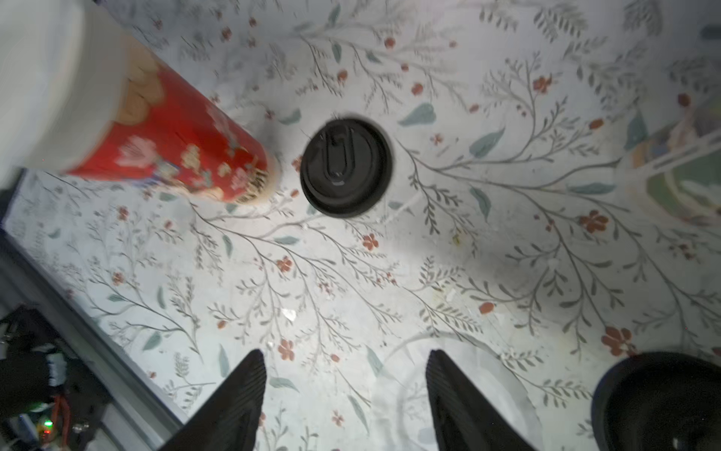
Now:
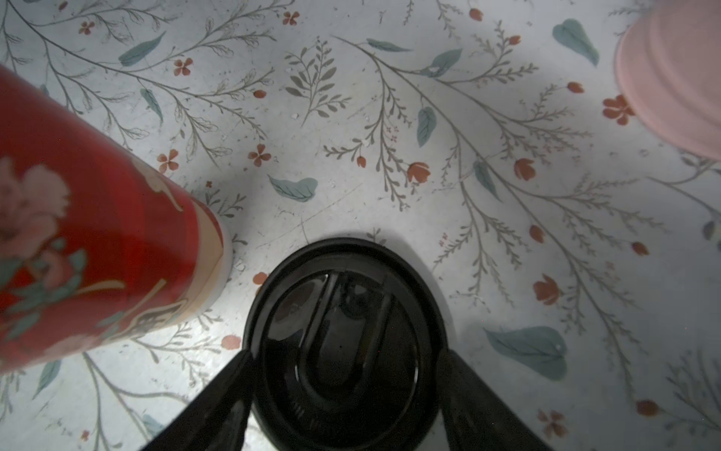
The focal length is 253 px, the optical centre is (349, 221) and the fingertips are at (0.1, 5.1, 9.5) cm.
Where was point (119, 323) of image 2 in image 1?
[250, 169]
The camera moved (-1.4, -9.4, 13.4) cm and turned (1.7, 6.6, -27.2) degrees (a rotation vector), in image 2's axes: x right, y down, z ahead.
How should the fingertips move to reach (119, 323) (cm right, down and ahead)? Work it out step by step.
Match in image 1: (250, 169)
Lens distortion: small, but non-square pixels can throw off triangulation
Depth: about 7.6 cm
Right of the camera: about -6.9 cm
Down from the camera: about 2.9 cm
Offset = (right, down, depth) - fingertips = (-6.9, 2.9, 7.6) - (0.1, 5.1, 9.5) = (-7.0, -2.2, -1.9) cm
Is that point where the fingertips would close? no
